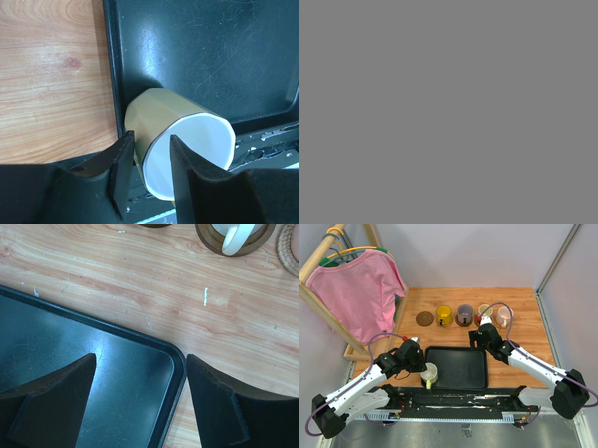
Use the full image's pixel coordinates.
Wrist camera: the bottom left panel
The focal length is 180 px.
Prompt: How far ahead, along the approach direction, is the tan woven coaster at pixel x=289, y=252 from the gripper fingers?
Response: 16.5 cm ahead.

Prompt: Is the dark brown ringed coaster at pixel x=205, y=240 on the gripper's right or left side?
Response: Right, no doubt.

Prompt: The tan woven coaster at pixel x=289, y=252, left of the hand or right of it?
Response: It's right for the tan woven coaster at pixel x=289, y=252.

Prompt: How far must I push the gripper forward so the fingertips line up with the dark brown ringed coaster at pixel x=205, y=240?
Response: Around 18.1 cm forward.

